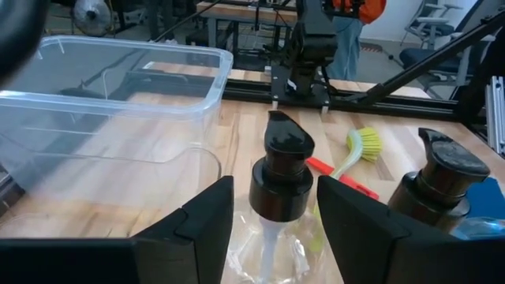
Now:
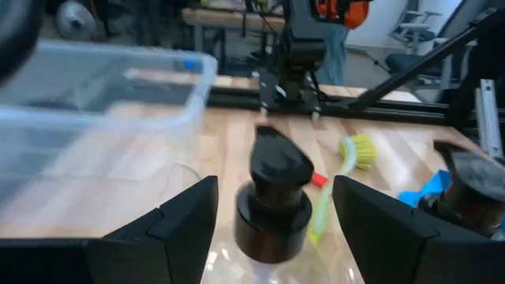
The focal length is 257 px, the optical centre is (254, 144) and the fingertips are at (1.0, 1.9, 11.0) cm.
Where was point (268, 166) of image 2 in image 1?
[279, 142]
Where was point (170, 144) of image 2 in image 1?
[190, 130]
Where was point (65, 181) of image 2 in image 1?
[94, 162]
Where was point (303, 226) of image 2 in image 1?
[305, 190]
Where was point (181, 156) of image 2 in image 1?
[200, 141]
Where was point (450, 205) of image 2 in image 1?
[425, 180]
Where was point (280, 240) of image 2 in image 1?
[286, 200]
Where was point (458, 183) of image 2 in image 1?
[431, 160]
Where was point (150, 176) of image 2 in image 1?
[172, 158]
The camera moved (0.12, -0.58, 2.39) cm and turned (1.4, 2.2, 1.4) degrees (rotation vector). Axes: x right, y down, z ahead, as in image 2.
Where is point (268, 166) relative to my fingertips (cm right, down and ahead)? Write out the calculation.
In image 1: (279, 142)
Lens distortion: small
With the camera's turn undone = (279, 142) rotated by (-1.4, -2.2, -1.4) degrees = (269, 148)
Shift in y = 148 - 166 = -18 px
Pixels from centre = 148 - 144 = 4 px
Depth = (focal length * move down - pixels from centre * move ahead) / shift = (257 * (-0.58) - 4 * 2.39) / (-18) = (-149.06 - 9.56) / (-18) = -158.62 / (-18) = 8.8 cm
Right of the camera = (x - centre x) * depth / focal length = (268 - 254) * 8.8 / 257 = 0.5 cm
Down from the camera = (y - centre y) * depth / focal length = (166 - 144) * 8.8 / 257 = 0.8 cm
From the fingertips = (right, down, depth) - fingertips = (0.5, 0.8, 8.8) - (1.0, 1.9, 11.0) = (-0.5, -1.1, -2.2) cm
Between the fingers? maybe
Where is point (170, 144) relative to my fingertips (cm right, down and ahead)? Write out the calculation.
In image 1: (190, 130)
Lens distortion: small
With the camera's turn undone = (190, 130) rotated by (-1.4, -2.2, -1.4) degrees = (179, 138)
Shift in x = 179 - 170 = 9 px, too small to triangulate
Depth by eye ~ 20.4 cm
Right of the camera = (x - centre x) * depth / focal length = (170 - 254) * 20.4 / 257 = -6.7 cm
Down from the camera = (y - centre y) * depth / focal length = (144 - 144) * 20.4 / 257 = 0.0 cm
From the fingertips = (right, down, depth) - fingertips = (-6.7, 0.0, 20.4) - (1.0, 1.9, 11.0) = (-7.7, -1.9, 9.4) cm
Between the fingers? no
